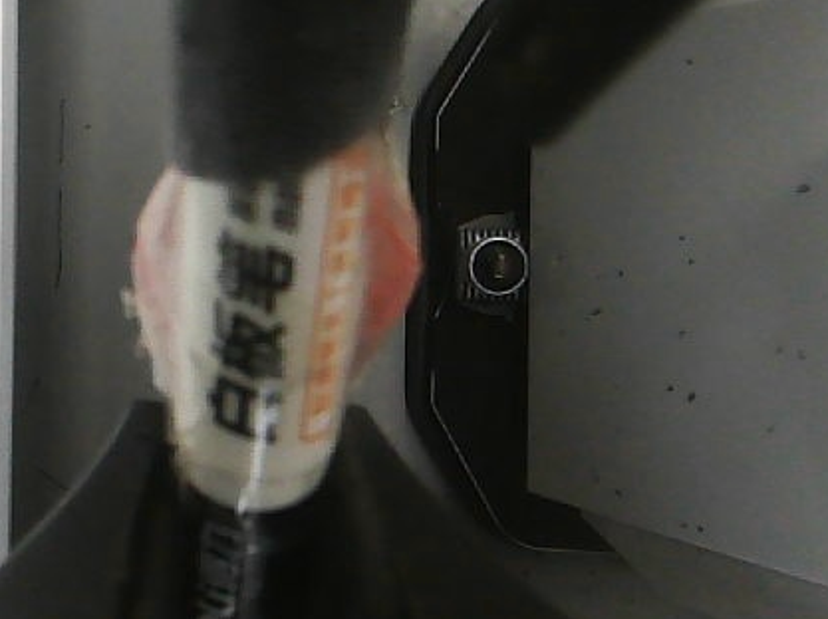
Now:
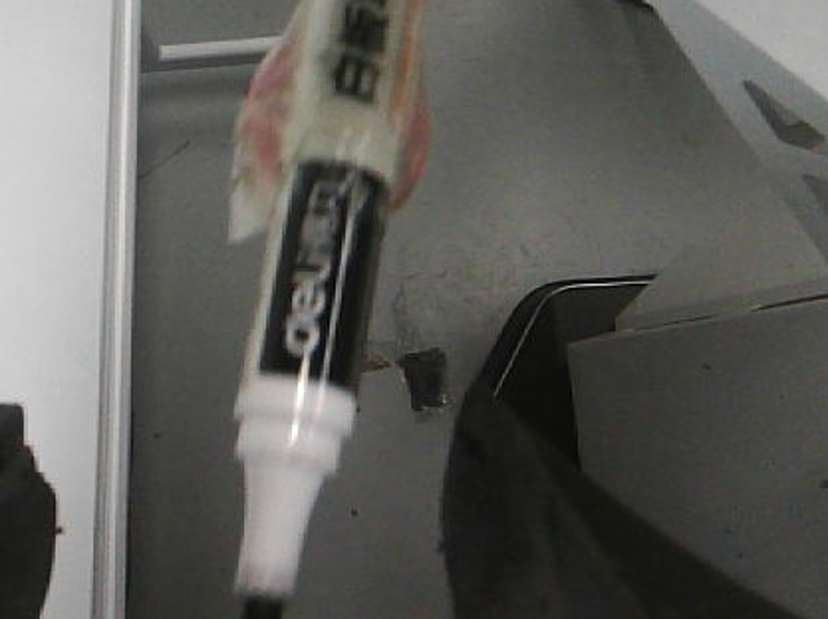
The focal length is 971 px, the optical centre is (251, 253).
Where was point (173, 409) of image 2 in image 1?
[105, 102]
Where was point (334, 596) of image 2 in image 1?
hidden
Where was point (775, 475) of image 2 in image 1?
[748, 181]
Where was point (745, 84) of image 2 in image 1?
out of view
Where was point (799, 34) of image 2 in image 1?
out of view
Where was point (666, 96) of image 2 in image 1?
out of view
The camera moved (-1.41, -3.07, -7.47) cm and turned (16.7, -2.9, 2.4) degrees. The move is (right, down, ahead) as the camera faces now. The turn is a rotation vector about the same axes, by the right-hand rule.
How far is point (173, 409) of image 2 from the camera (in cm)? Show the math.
Same point in image 1: (105, 102)
Lens distortion: small
Corrected for the turn = (105, 102) rotated by (-16.7, 2.9, -2.4) degrees = (155, 392)
Parallax in x = 155 - 173 = -18 px
Pixels from centre = 155 - 251 = -96 px
Depth = (focal length * move right - pixels from centre * move ahead) / parallax = (971 * (-1.41) - (-96) * (-7.47)) / (-18) = (-1369.11 - 717.12) / (-18) = -2086.23 / (-18) = 115.9 cm
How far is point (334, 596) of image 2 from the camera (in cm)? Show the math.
Same point in image 1: hidden, so can't triangulate
Depth ~ 106.4 cm
